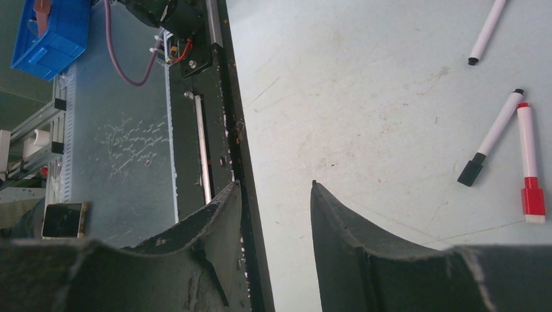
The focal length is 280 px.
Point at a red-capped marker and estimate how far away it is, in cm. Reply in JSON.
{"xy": [532, 193], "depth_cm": 24.6}
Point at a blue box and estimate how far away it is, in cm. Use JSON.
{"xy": [45, 53], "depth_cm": 69.9}
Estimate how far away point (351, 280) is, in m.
0.067
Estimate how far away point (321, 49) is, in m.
0.391
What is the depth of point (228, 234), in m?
0.101
